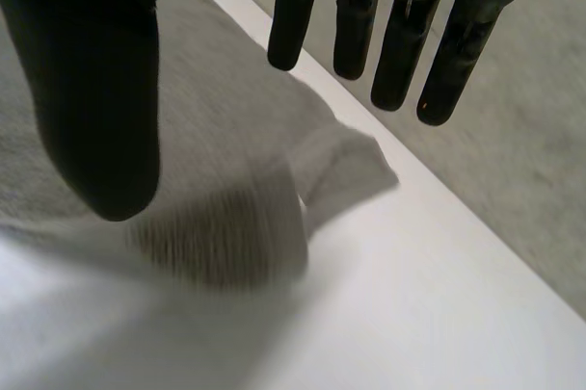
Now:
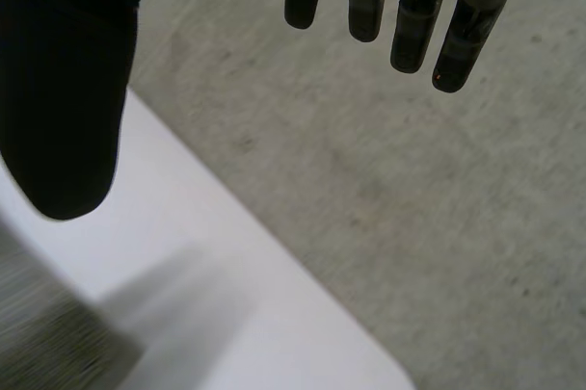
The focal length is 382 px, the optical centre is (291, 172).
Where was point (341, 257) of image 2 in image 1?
[522, 211]
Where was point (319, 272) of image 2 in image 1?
[497, 225]
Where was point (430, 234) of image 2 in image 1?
out of view
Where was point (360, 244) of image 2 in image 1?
[544, 198]
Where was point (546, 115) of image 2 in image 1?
out of view
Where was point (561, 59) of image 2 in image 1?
out of view
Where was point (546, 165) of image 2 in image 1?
out of view
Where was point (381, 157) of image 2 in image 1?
[572, 110]
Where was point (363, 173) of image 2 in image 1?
[550, 127]
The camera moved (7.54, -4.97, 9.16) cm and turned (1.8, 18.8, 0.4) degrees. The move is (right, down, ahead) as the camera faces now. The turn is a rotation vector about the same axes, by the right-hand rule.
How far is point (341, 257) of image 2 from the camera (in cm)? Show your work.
Match in image 1: (522, 211)
Lens distortion: small
Without the rotation = (522, 211) rotated by (-1.8, -18.8, -0.4) degrees = (375, 217)
Parallax in y = 217 - 257 = -40 px
Pixels from centre = 217 - 172 = 45 px
Depth = (focal length * move down - pixels from centre * move ahead) / parallax = (382 * (-4.97) - 45 * 9.16) / (-40) = (-1898.54 - 412.2) / (-40) = -2310.74 / (-40) = 57.8 cm
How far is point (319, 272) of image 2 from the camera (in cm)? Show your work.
Match in image 1: (497, 225)
Lens distortion: small
Without the rotation = (497, 225) rotated by (-1.8, -18.8, -0.4) degrees = (356, 230)
Parallax in y = 230 - 272 = -42 px
Pixels from centre = 230 - 172 = 58 px
Depth = (focal length * move down - pixels from centre * move ahead) / parallax = (382 * (-4.97) - 58 * 9.16) / (-42) = (-1898.54 - 531.28) / (-42) = -2429.82 / (-42) = 57.9 cm
